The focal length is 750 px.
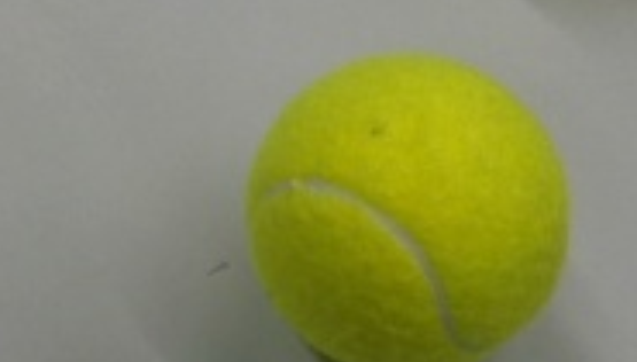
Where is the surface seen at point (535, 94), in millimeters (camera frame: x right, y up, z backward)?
(65, 26, -229)

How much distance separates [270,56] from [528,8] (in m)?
0.089

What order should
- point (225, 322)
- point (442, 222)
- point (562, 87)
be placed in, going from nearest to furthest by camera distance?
point (442, 222), point (225, 322), point (562, 87)

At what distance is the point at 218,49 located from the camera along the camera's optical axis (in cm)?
21.7

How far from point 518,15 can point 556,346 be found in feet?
0.360

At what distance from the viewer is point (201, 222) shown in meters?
0.189

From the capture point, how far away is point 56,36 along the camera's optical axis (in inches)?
8.24

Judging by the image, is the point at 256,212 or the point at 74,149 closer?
the point at 256,212

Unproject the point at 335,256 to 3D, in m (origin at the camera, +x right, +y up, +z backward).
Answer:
(0.003, -0.013, -0.133)

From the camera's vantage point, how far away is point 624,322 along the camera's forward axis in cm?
19.6

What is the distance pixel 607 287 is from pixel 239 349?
0.098 m

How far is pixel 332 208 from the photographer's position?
0.436ft

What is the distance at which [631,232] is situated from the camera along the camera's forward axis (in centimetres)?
21.1

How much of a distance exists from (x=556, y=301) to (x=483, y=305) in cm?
7.0

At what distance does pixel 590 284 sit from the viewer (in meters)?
0.200

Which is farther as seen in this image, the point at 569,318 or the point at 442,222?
the point at 569,318

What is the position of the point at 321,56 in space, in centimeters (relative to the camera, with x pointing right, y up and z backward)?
(0.1, 3.7, -22.2)

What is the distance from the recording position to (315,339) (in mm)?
149

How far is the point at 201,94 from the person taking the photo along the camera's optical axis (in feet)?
0.682

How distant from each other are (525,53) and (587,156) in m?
0.039

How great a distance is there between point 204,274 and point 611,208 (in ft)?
0.375

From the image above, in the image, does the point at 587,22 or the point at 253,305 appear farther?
the point at 587,22

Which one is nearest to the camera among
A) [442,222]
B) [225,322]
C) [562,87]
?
[442,222]
